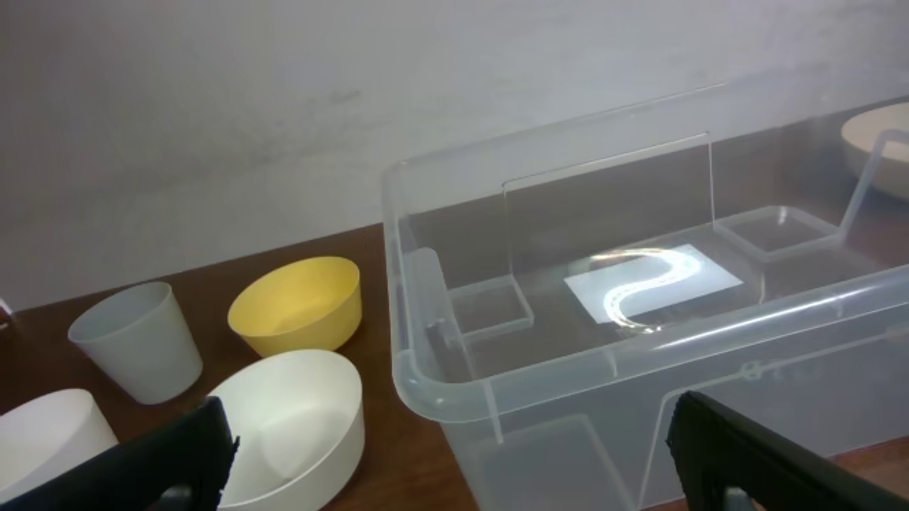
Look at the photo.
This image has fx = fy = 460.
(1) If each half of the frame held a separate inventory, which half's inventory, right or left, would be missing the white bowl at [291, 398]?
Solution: Right
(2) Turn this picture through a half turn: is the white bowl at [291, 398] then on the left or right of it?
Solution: Right
